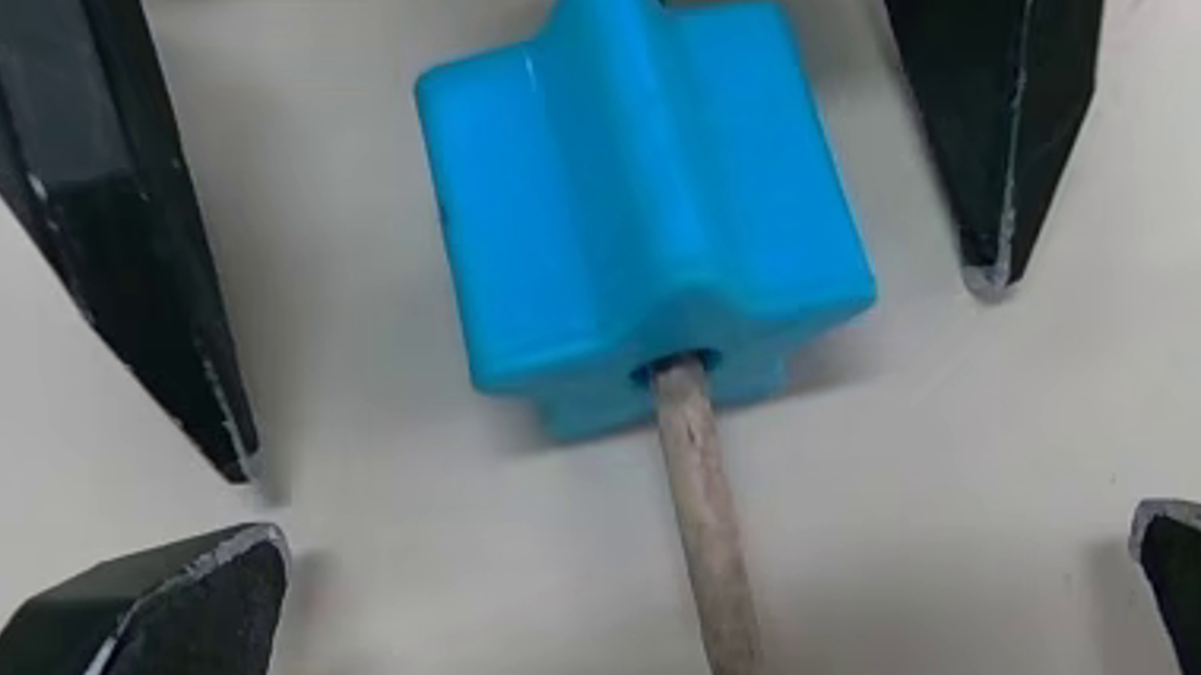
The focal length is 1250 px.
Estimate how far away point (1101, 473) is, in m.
0.110
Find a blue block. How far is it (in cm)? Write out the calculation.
Pixel: (635, 169)
Endpoints: (446, 227), (824, 145)
Size in pixels = sqrt((824 - 446)**2 + (227 - 145)**2) = 387 px
Real size ~ 3.2 cm
Distance = focal length * real size / size in pixels = 1250 * 3.2 / 387 = 10.3 cm
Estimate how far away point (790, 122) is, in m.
0.104
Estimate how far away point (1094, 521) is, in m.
0.109
